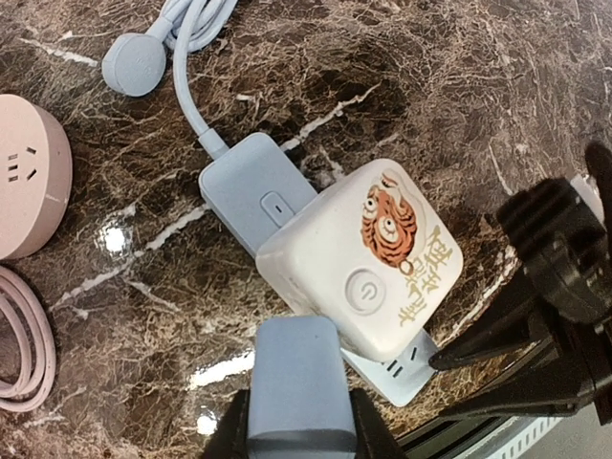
What is the distance between the camera and the light-blue plug at (294, 379) (centimeters)? Leave out the unit.
=> 7.9
farther from camera: the light-blue power strip at (251, 190) than the white cube adapter at (369, 253)? True or false?
=> true
How far into the scene is the surface at (459, 252), counting from the camera (centimeters)? Leave out the unit.
=> 11.5
